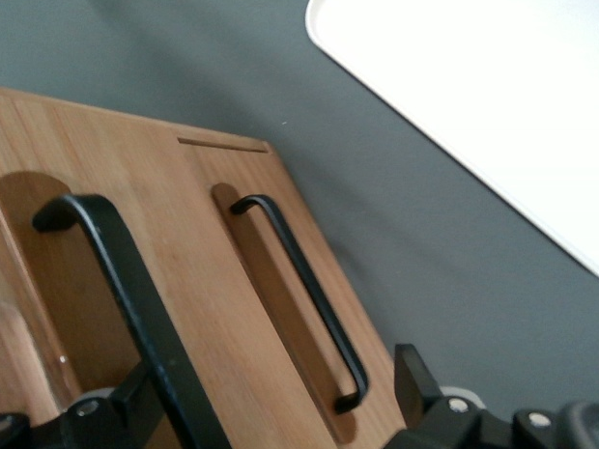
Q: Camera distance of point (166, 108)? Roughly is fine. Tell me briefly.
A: Roughly 473 mm from the viewpoint.
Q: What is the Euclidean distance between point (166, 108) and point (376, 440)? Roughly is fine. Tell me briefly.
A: approx 431 mm
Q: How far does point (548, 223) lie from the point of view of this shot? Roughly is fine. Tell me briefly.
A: It's roughly 310 mm from the lens.
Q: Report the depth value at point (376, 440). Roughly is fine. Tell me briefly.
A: Estimated at 278 mm.
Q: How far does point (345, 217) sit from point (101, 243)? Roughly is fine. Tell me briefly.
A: About 288 mm apart.
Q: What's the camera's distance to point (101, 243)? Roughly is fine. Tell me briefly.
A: Its depth is about 124 mm.
